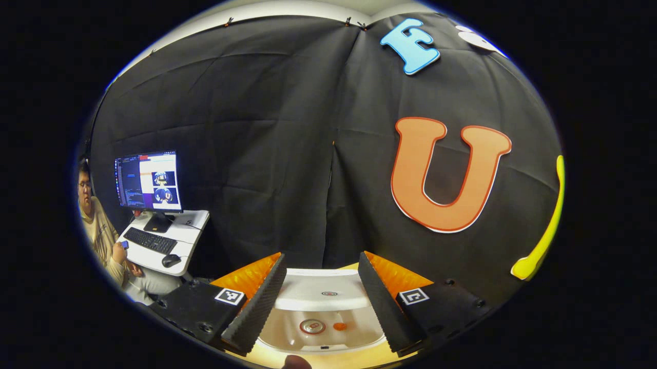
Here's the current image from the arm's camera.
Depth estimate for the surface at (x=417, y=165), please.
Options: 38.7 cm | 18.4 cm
38.7 cm
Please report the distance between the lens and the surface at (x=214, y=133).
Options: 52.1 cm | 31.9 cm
52.1 cm
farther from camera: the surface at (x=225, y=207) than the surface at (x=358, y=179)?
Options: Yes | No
Yes
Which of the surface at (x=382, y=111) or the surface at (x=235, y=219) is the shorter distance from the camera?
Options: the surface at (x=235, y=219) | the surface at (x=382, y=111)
the surface at (x=382, y=111)
